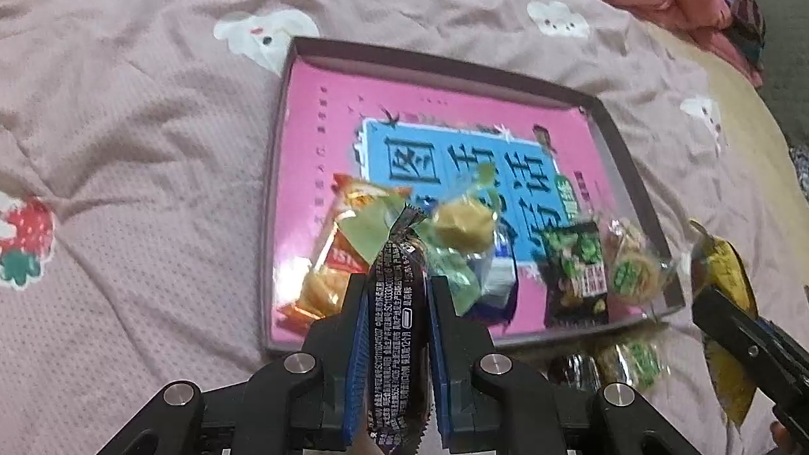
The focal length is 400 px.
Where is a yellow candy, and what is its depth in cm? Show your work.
Pixel: (463, 226)
Edge pixels: (433, 225), (495, 225)
Apparent size = 495 - 433 = 62 px
Physical size ~ 3.3 cm
Distance from the camera = focal length * physical size / apparent size = 400 * 3.3 / 62 = 21.3 cm
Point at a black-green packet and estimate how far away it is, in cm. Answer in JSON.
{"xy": [576, 271], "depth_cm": 23.8}
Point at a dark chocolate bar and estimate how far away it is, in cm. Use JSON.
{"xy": [396, 342], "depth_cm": 10.5}
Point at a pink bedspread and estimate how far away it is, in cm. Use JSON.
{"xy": [120, 142], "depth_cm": 20.7}
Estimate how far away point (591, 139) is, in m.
0.358
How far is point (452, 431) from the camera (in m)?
0.065
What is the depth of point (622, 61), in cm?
48.3
